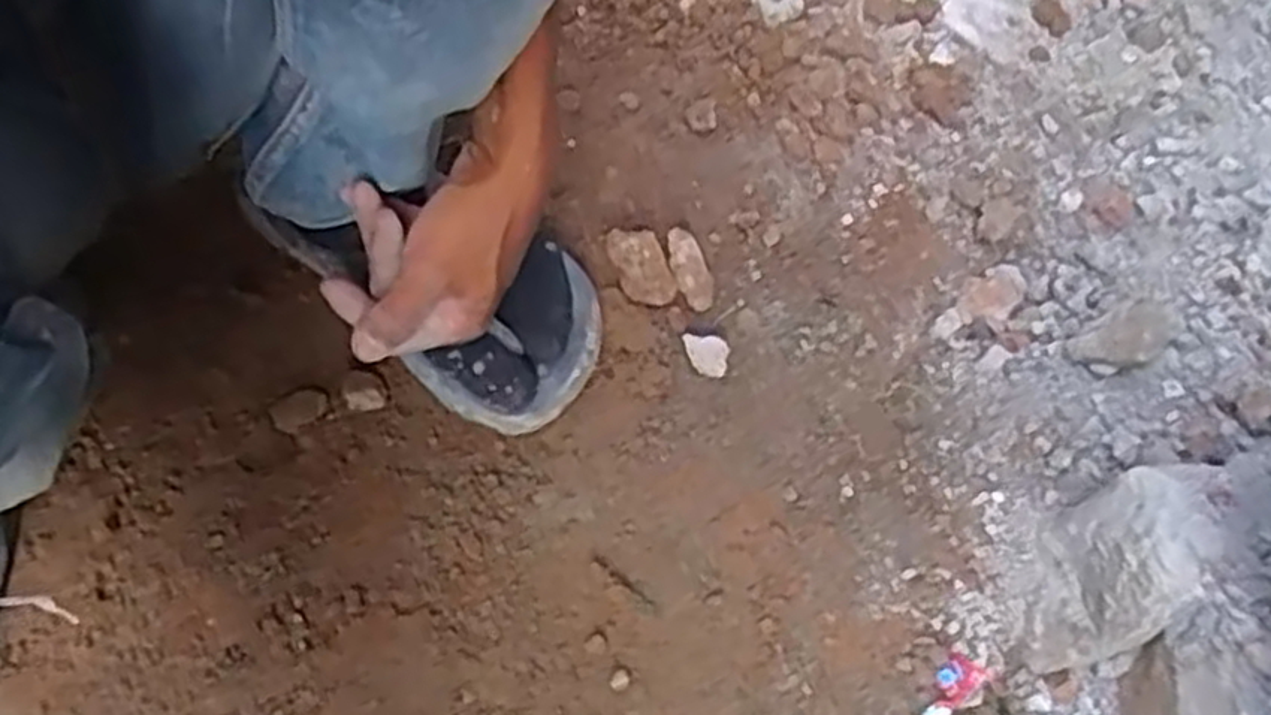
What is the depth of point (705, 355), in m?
0.619
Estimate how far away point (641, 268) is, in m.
0.628
